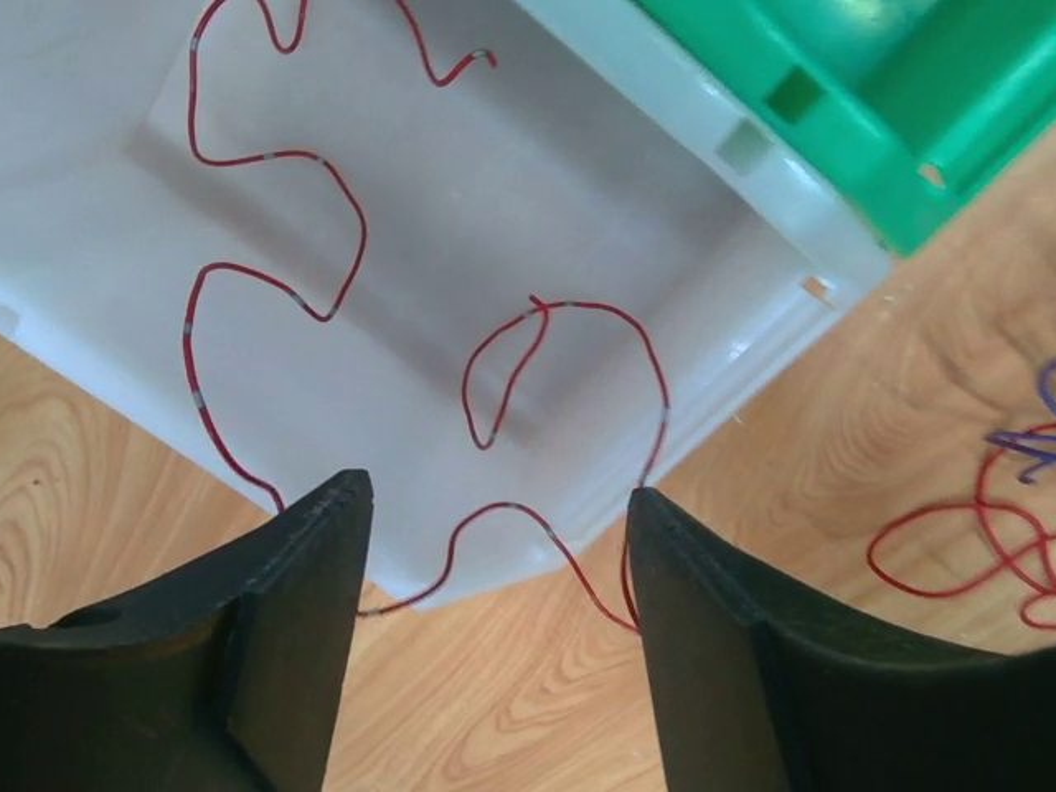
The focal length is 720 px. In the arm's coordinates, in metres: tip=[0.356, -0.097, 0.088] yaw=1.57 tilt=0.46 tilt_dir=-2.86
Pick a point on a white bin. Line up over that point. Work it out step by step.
White bin: at (578, 177)
Going straight down, the gripper lands at: (534, 363)
Gap right in the picture ≈ 0.010 m
Gap up in the picture ≈ 0.054 m
Picture right, in the arm's axes = (cos(yaw), sin(yaw)) = (cos(1.57), sin(1.57)) = (0.001, 1.000)
Picture up, in the arm's axes = (-sin(yaw), cos(yaw)) = (-1.000, 0.001)
Move = gap right × picture right + gap up × picture up = 0.010 × (0.001, 1.000) + 0.054 × (-1.000, 0.001) = (-0.054, 0.010) m
Target = tip + move = (0.356, -0.097) + (-0.054, 0.010) = (0.302, -0.087) m
Distance to move = √((-0.054)² + 0.010²) = 0.055 m
Lined up already (within 0.02 m)? 0.055 ≥ 0.02, so no
